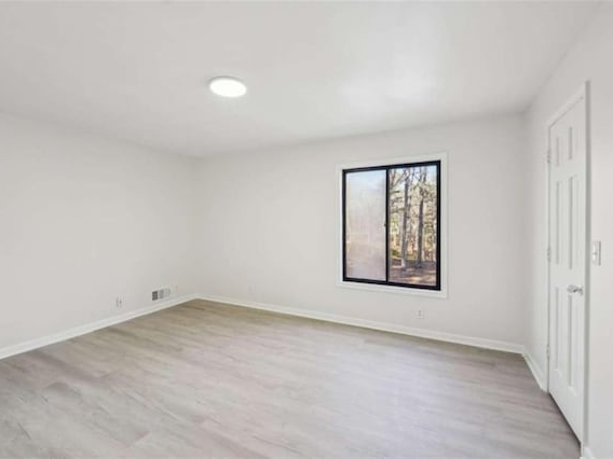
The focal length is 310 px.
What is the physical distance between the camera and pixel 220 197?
516 cm

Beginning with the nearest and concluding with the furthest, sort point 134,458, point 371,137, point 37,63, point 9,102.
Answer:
point 134,458 < point 37,63 < point 9,102 < point 371,137

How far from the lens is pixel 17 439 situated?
1901 millimetres

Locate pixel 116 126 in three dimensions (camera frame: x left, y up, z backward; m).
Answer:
(2.24, 1.21, -3.54)

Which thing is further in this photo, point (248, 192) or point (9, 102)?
point (248, 192)

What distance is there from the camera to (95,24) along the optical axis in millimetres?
1716

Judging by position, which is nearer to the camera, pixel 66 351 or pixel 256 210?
pixel 66 351

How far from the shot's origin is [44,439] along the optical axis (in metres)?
1.91

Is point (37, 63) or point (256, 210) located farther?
point (256, 210)

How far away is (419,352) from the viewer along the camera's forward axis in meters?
3.22

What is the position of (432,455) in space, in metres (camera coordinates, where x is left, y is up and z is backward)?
(-0.73, -1.33, -1.82)

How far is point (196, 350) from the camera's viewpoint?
3.26 metres

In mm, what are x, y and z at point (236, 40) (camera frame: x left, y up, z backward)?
(433, 1173, -1888)

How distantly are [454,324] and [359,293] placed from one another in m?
1.14

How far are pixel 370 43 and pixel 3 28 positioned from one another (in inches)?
85.5

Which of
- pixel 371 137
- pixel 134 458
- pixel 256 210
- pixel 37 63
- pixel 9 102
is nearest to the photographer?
pixel 134 458

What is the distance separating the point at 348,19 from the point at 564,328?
242 cm

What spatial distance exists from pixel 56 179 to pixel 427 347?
182 inches

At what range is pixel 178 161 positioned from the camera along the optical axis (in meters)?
5.04

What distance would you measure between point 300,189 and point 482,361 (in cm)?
297

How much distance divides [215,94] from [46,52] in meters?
1.14

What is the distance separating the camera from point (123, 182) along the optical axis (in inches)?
165

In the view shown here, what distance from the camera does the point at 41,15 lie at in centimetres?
164
